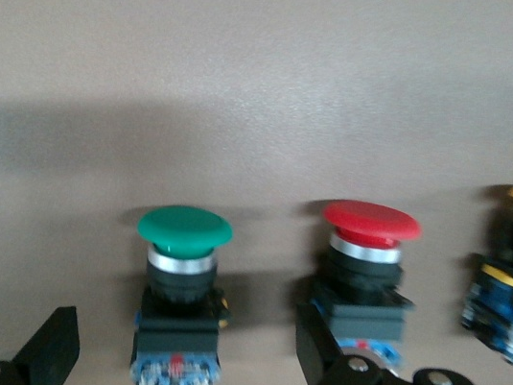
- Were the green-capped button located at x=184, y=232 and the red-capped button located at x=369, y=225 swapped, would the camera then see the red-capped button located at x=369, y=225 to the left or right of the green-capped button located at x=184, y=232?
= left
- To crop the red-capped button located at x=369, y=225 out of this picture while leaving the green-capped button located at x=184, y=232 in, which edge, right or left, should the crop come from?
= right
